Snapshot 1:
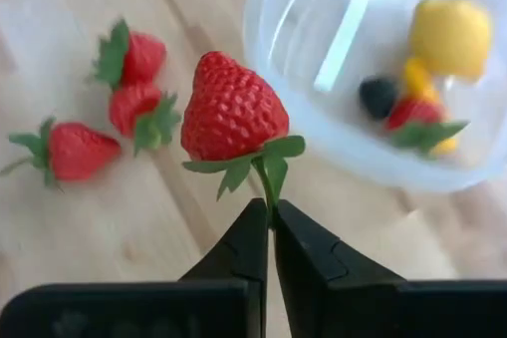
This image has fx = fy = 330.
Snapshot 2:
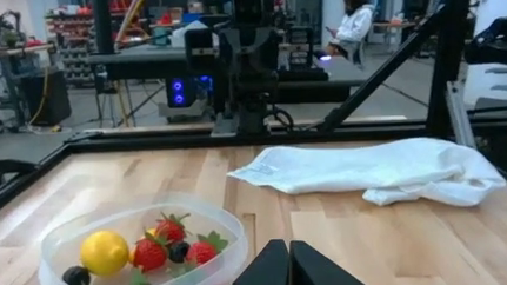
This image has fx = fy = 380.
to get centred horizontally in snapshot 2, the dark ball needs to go right.
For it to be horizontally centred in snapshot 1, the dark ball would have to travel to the left.
